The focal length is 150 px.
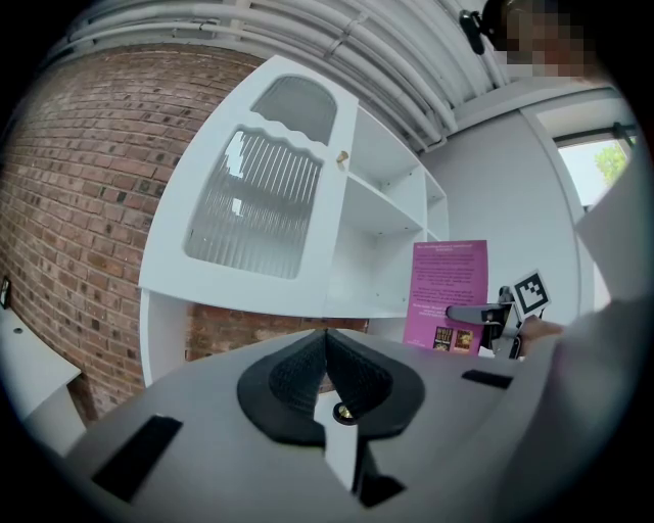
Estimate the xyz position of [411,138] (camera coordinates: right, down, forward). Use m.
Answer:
(0.790, -1.137, 1.120)

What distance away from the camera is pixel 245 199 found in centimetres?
21.8

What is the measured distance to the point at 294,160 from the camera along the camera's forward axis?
257mm

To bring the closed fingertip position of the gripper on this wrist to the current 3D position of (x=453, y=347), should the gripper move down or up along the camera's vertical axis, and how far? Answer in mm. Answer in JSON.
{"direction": "down", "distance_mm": 118}

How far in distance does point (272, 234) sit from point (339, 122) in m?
0.33

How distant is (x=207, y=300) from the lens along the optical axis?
0.597 ft

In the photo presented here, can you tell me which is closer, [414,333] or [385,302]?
[414,333]

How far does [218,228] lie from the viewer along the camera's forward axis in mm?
198

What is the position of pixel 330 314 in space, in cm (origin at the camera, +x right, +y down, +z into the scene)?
(0.7, 10.8, 29.3)

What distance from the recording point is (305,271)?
255 millimetres

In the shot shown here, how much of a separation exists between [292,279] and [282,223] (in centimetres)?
9.5

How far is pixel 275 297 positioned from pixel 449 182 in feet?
4.76

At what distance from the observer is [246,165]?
8.53 inches

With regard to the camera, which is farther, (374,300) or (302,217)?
(374,300)

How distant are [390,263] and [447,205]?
1.680ft

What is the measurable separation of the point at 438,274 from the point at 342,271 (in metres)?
0.37

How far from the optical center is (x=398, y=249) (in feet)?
1.96

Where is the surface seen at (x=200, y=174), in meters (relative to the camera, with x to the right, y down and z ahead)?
(-0.188, -0.127, 0.174)

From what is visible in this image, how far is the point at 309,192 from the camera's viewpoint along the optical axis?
26.9 centimetres

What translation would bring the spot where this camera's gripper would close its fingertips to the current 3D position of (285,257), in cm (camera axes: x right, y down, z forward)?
(-7.6, -5.6, 13.6)

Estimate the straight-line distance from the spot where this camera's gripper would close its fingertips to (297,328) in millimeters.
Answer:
513

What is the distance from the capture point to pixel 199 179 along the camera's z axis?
174mm

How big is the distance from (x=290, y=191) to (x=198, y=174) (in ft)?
0.49

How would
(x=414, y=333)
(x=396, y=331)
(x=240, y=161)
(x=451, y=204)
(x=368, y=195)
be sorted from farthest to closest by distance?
(x=451, y=204), (x=396, y=331), (x=368, y=195), (x=414, y=333), (x=240, y=161)

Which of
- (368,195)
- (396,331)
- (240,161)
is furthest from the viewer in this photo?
(396,331)

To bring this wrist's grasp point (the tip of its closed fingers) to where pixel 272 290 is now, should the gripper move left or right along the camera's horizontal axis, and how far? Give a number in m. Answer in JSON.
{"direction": "left", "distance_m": 0.093}

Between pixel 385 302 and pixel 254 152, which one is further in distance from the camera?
pixel 385 302
